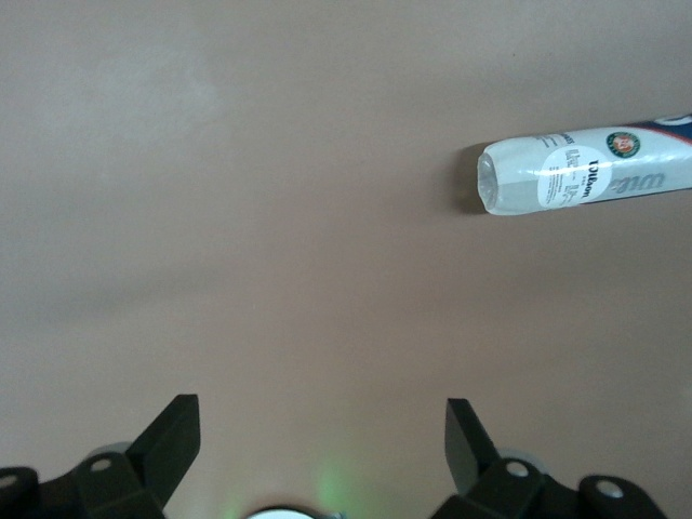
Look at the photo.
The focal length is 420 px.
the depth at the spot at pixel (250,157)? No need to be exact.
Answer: Around 433 mm.
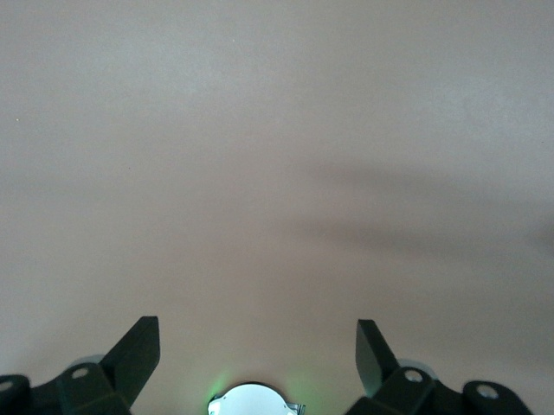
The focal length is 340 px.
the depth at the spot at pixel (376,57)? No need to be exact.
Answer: Around 519 mm.
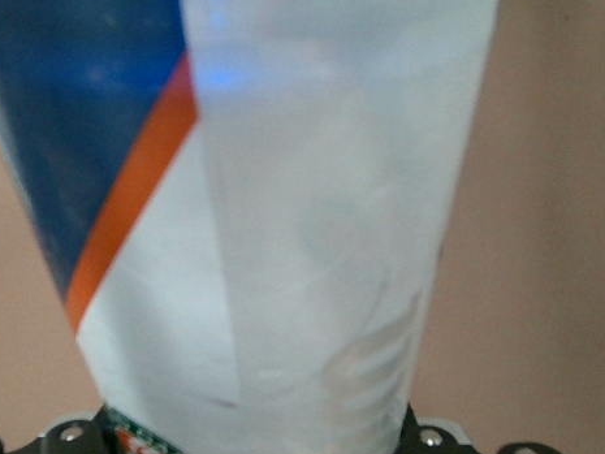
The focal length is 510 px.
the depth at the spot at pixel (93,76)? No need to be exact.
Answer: Around 83 mm.
